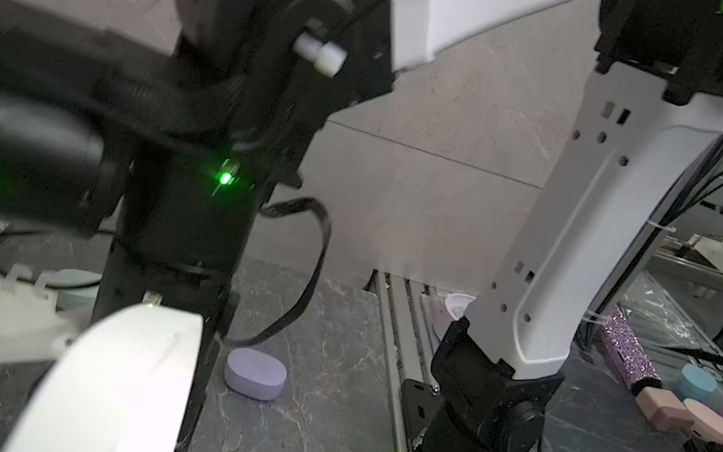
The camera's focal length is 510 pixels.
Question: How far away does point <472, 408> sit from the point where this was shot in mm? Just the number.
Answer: 403

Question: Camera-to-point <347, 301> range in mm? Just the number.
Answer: 667

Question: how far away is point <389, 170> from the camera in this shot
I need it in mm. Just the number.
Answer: 695

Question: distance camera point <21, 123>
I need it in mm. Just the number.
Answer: 150

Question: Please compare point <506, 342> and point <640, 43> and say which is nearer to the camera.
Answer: point <640, 43>

